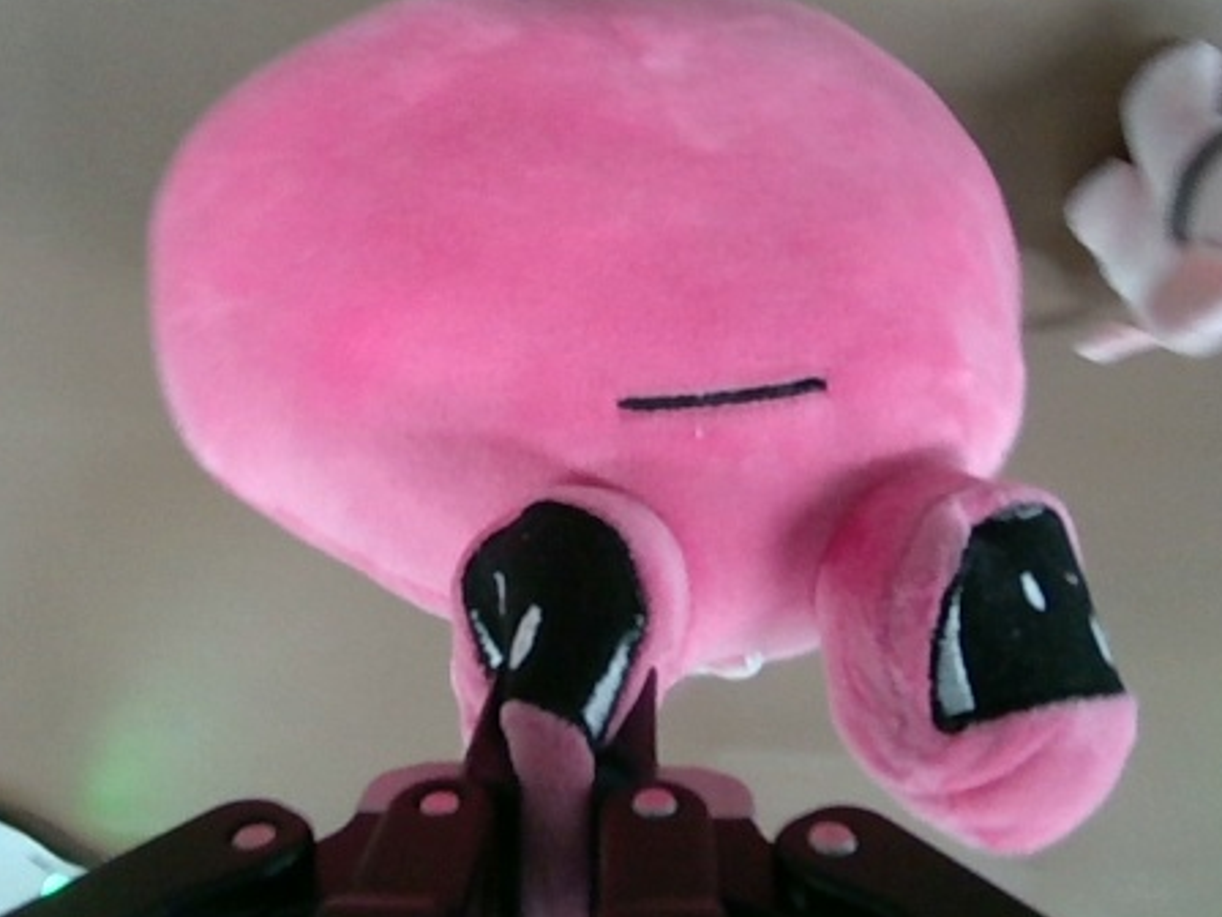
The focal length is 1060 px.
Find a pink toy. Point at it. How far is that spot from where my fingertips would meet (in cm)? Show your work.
Where the fingertips would meet: pixel (572, 763), depth ≈ 16.4 cm
Pink toy: pixel (590, 309), depth ≈ 17.5 cm
Ahead = object depth - fingertip depth = 17.5 - 16.4 = 1.1 cm
Right of the fingertips ≈ 0.2 cm
Down from the fingertips ≈ -7.1 cm
Straight-line distance = √(ahead² + right² + down²) = √(1.1² + 0.2² + (-7.1)²) = 7.2 cm
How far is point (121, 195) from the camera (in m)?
0.442
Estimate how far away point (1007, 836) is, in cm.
14.8
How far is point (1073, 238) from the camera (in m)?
0.483
